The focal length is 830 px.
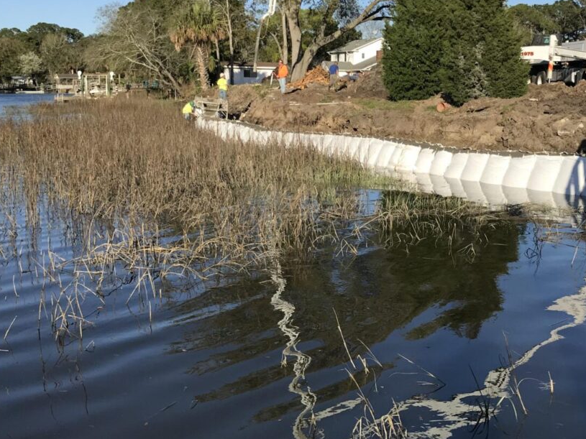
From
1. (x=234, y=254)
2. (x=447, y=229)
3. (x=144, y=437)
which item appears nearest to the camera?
(x=144, y=437)

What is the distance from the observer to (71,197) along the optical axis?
506 inches

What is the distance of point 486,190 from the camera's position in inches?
594

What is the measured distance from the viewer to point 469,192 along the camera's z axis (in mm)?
14930

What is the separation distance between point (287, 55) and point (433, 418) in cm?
3924

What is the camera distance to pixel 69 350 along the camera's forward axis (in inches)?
267

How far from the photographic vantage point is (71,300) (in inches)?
313

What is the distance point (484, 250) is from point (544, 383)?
14.5ft

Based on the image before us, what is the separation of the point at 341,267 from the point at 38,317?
131 inches

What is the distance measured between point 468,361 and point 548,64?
2584cm

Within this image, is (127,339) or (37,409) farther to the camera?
(127,339)

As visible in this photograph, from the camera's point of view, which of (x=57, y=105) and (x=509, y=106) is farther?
(x=57, y=105)

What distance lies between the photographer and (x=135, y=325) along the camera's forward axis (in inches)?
290

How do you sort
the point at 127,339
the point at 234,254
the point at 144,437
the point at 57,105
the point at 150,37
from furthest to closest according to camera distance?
the point at 150,37 → the point at 57,105 → the point at 234,254 → the point at 127,339 → the point at 144,437

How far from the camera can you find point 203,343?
687cm

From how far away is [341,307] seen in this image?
307 inches

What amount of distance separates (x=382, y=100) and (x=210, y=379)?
75.4 ft

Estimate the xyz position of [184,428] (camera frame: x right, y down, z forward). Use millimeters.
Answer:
(-661, 1286, 5302)

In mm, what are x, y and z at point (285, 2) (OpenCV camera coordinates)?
(-359, -10550, 39832)

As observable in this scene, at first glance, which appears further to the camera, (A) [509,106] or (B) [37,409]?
(A) [509,106]

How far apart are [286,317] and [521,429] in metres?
2.86

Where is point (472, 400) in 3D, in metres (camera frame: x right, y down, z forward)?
(1.21, 1.21, 5.55)

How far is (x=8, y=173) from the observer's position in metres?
15.4
